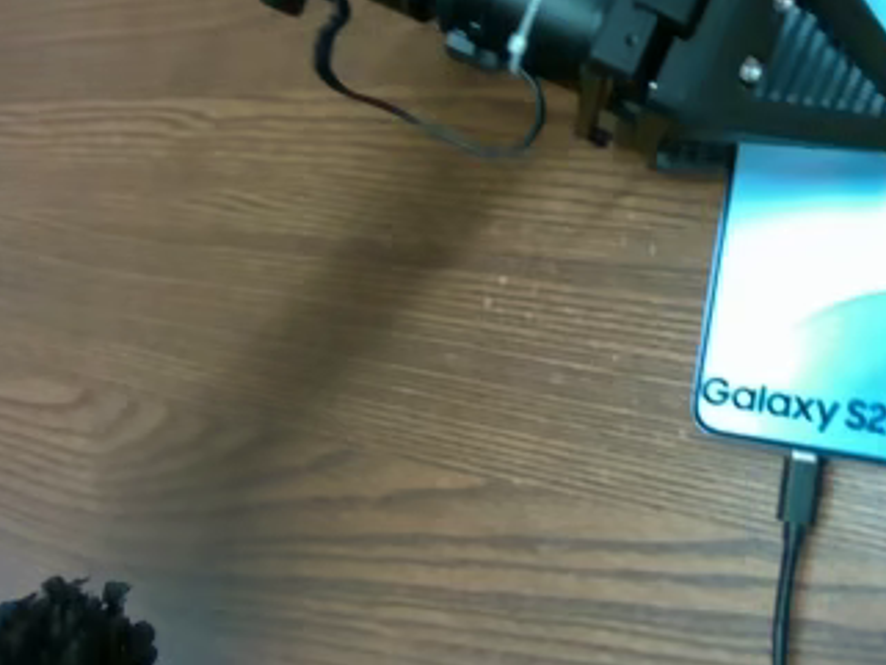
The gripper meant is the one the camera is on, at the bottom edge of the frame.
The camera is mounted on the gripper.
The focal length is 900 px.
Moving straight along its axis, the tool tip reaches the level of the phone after 0.22 m.
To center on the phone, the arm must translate right.
